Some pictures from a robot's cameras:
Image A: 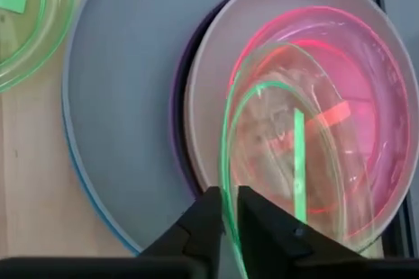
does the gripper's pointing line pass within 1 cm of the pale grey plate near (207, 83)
No.
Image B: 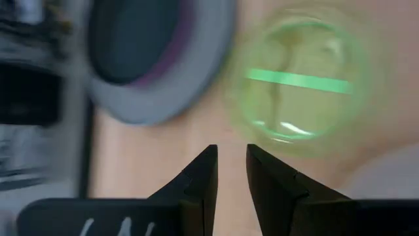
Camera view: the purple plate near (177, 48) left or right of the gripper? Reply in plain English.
Left!
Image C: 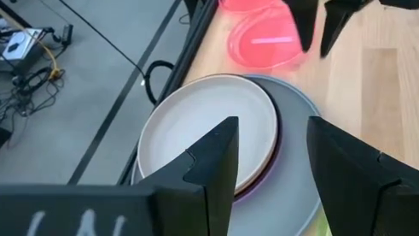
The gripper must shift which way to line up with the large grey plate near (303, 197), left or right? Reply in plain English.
Looks like right.
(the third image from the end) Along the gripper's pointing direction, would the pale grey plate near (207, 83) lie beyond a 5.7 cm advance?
Yes.
